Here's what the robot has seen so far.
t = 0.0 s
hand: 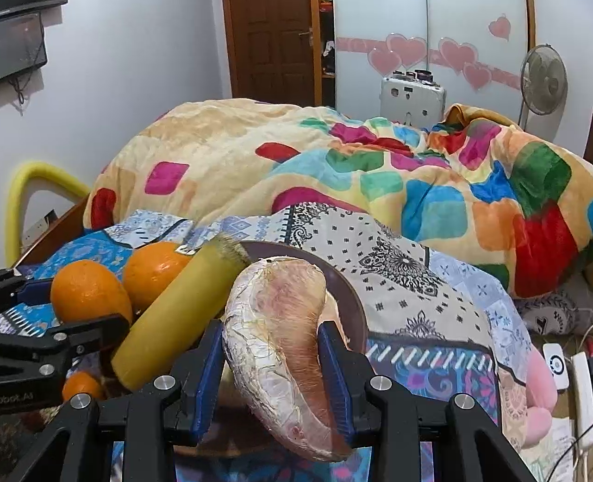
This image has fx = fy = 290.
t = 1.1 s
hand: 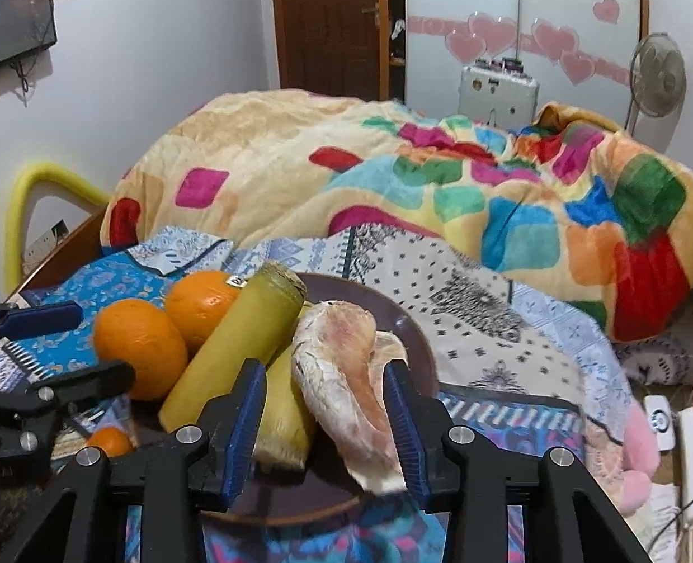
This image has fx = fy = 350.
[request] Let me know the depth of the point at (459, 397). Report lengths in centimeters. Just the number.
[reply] 21
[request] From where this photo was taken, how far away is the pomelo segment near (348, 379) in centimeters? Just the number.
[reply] 15
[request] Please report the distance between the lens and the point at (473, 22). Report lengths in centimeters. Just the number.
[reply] 135
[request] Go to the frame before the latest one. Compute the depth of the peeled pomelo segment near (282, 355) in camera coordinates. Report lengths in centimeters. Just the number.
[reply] 10
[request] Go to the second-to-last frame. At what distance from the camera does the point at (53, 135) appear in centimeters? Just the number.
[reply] 89
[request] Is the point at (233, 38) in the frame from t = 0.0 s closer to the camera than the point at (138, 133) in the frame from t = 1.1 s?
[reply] no
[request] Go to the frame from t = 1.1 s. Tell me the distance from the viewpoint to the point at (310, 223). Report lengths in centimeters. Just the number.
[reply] 42
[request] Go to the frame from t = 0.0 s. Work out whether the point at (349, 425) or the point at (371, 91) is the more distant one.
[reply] point at (371, 91)
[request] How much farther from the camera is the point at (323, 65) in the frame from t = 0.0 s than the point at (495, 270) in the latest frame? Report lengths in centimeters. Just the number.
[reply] 124
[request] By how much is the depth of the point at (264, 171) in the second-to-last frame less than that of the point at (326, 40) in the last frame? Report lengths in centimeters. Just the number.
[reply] 157
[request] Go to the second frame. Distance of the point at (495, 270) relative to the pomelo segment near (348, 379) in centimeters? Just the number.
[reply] 34
